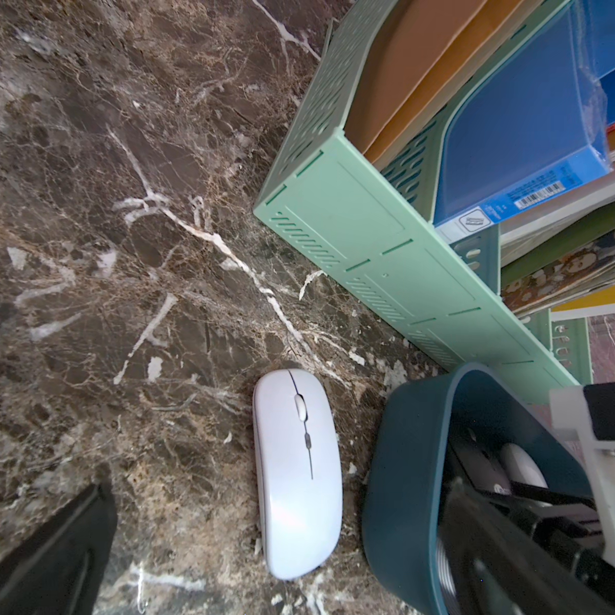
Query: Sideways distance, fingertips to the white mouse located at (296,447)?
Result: Right: 1.2 centimetres
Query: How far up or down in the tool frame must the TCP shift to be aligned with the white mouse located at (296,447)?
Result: Down: 7.1 centimetres
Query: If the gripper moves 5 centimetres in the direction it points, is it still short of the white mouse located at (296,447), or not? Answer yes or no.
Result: Yes
